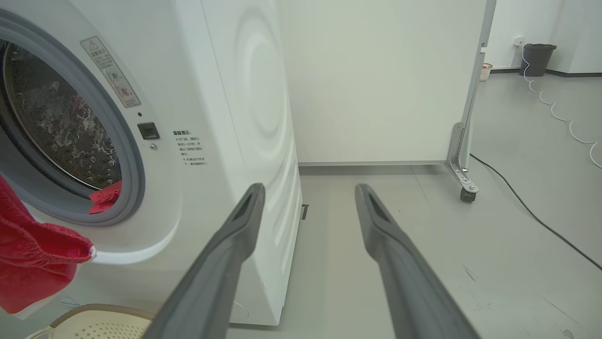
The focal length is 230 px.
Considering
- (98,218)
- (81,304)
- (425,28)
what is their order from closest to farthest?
(98,218) → (81,304) → (425,28)

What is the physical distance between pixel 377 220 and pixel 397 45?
82.1 centimetres

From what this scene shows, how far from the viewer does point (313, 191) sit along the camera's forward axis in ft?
3.128

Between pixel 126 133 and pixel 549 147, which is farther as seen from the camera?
pixel 549 147

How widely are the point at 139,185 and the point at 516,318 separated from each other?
0.753m

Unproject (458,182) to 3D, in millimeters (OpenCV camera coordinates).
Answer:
(610, -16, 884)

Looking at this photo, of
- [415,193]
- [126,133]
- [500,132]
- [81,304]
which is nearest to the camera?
[126,133]

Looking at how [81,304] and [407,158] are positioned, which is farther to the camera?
[407,158]

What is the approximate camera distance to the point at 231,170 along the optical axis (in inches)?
11.42

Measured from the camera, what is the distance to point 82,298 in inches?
20.26

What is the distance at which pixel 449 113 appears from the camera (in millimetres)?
802

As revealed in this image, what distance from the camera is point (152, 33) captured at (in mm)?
210

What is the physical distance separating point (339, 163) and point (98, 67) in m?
0.820

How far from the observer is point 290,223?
2.053 ft

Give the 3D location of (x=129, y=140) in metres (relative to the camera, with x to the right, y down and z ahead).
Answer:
(-0.220, -0.059, 0.290)

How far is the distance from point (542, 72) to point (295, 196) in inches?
133.03

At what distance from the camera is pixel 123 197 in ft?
1.120

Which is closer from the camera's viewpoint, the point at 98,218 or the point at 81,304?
the point at 98,218

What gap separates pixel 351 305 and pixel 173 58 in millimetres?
565

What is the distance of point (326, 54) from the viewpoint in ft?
2.471

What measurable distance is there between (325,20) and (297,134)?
0.384 m

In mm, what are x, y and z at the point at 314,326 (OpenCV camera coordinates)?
(29, 309, 505)

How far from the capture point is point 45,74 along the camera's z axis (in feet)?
1.236
